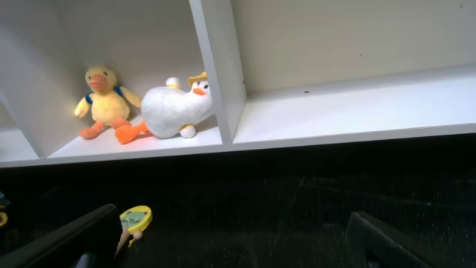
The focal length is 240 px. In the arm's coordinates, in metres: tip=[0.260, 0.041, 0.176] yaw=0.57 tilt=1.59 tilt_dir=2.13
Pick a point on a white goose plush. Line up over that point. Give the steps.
White goose plush: at (175, 109)
Where the gripper would land: below the image
Error right in the image ≈ -0.098 m
Error up in the image ≈ 0.244 m
Image right, in the arm's axes = (cos(yaw), sin(yaw)) = (cos(0.57), sin(0.57)) = (0.842, 0.540)
Image up, in the arm's axes = (-sin(yaw), cos(yaw)) = (-0.540, 0.842)
Move = error right × image right + error up × image up = -0.098 × (0.842, 0.540) + 0.244 × (-0.540, 0.842) = (-0.214, 0.153) m
Target = tip + move = (0.260, 0.041) + (-0.214, 0.153) = (0.046, 0.194) m
Length of the move = √((-0.214)² + 0.153²) = 0.263 m
Already lined up (within 0.02 m)? 0.263 ≥ 0.02, so no
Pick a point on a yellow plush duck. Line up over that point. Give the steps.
Yellow plush duck: at (109, 110)
Where the gripper would land: below the image
Error right in the image ≈ -0.248 m
Error up in the image ≈ 0.334 m
Image right, in the arm's axes = (cos(yaw), sin(yaw)) = (cos(0.57), sin(0.57)) = (0.842, 0.540)
Image up, in the arm's axes = (-sin(yaw), cos(yaw)) = (-0.540, 0.842)
Move = error right × image right + error up × image up = -0.248 × (0.842, 0.540) + 0.334 × (-0.540, 0.842) = (-0.389, 0.147) m
Target = tip + move = (0.260, 0.041) + (-0.389, 0.147) = (-0.129, 0.188) m
Length of the move = √((-0.389)² + 0.147²) = 0.416 m
Already lined up (within 0.02 m)? 0.416 ≥ 0.02, so no
